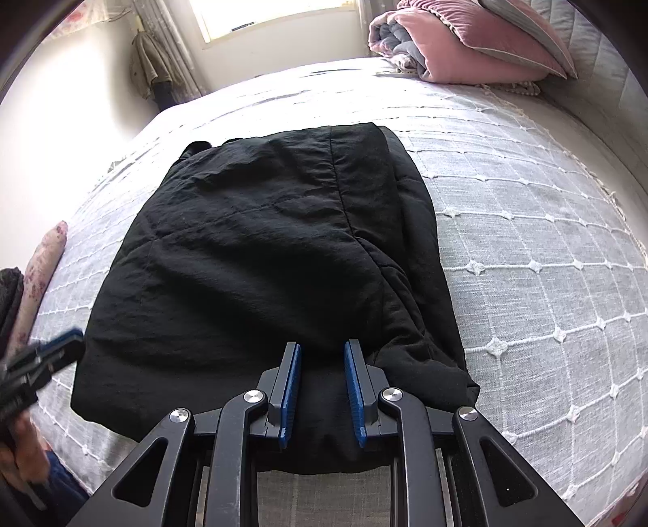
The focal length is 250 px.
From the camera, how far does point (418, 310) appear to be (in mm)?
118

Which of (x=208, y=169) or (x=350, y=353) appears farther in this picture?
(x=208, y=169)

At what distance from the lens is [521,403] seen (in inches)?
4.88

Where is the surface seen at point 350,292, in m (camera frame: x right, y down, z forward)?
(0.012, 0.003, 0.118)

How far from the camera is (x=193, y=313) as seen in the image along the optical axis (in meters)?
0.13

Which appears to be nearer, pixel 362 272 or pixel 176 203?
pixel 362 272

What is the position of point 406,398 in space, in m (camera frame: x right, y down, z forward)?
(0.027, 0.037, 0.073)

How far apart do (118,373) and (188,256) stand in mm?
94

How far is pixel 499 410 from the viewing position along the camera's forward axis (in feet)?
0.42

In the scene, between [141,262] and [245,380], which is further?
[141,262]

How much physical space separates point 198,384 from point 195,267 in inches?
2.66

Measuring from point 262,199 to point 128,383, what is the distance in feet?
0.49

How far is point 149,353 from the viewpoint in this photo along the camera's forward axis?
11.8 centimetres

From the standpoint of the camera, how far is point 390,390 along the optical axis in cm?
7.7

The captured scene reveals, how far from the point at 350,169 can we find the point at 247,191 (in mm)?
74

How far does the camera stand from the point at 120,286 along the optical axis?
0.14 meters

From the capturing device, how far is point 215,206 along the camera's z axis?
16.1 cm
